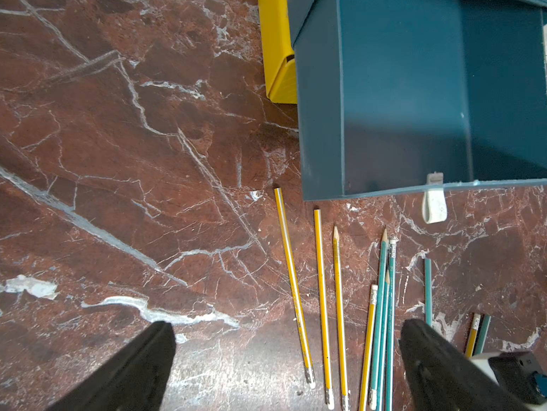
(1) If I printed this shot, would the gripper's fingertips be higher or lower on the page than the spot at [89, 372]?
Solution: higher
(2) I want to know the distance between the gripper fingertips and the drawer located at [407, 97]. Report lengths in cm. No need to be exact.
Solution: 21
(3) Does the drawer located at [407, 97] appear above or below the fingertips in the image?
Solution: above
